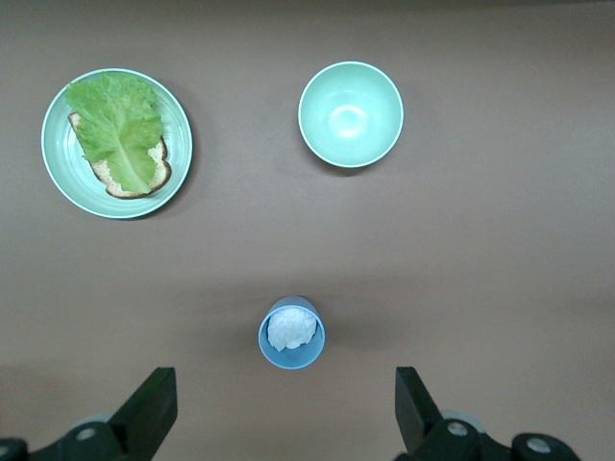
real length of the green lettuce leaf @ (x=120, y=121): 16.1 centimeters
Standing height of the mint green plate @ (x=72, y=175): 2.2 centimeters
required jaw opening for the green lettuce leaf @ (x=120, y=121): 10.9 centimeters
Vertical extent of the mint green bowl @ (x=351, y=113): 4.4 centimeters
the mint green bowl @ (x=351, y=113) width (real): 13.6 centimeters
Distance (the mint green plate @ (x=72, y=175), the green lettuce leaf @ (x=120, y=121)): 10.5 centimeters
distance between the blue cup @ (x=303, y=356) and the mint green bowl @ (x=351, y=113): 33.3 centimeters
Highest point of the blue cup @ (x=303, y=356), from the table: 7.9 centimeters
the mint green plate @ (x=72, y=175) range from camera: 50.4 centimeters
